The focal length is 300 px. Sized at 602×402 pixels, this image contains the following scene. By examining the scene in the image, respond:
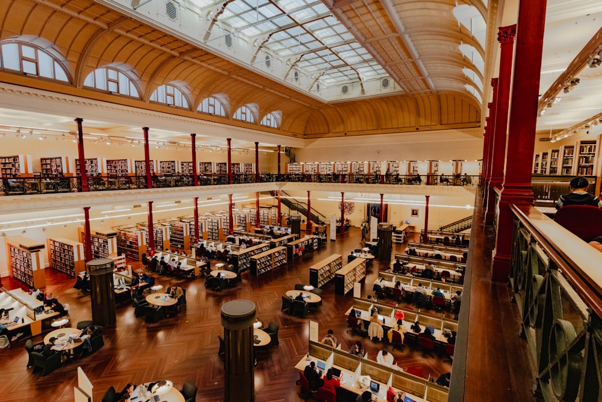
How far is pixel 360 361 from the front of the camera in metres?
6.18

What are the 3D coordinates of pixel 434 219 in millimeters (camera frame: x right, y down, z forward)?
(9017, 1262, 20188)

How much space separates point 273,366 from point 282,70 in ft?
42.8

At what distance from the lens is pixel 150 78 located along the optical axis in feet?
42.0

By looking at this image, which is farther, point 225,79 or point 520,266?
point 225,79

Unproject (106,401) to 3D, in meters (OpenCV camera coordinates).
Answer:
(-3.49, 3.59, 5.36)

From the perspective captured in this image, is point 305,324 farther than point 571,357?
Yes

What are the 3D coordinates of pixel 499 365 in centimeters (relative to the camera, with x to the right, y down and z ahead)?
(89, 74, 135)

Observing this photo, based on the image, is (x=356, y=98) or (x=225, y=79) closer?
(x=225, y=79)

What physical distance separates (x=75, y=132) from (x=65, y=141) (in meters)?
2.54

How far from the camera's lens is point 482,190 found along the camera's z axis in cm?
852

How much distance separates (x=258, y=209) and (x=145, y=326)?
12373mm

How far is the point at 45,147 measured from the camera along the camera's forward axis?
44.3ft

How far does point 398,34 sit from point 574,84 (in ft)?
21.4

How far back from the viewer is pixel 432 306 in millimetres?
9625

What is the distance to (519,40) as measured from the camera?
2.49 metres

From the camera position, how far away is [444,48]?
9.94 metres

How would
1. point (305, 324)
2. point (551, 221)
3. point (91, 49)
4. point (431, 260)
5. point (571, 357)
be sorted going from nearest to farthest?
point (571, 357) → point (551, 221) → point (305, 324) → point (91, 49) → point (431, 260)

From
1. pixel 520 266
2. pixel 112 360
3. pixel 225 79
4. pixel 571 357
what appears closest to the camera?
pixel 571 357

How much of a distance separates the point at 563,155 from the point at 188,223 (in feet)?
55.8

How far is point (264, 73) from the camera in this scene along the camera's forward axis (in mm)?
13367

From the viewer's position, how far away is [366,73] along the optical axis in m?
17.3

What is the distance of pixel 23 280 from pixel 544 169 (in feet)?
69.1
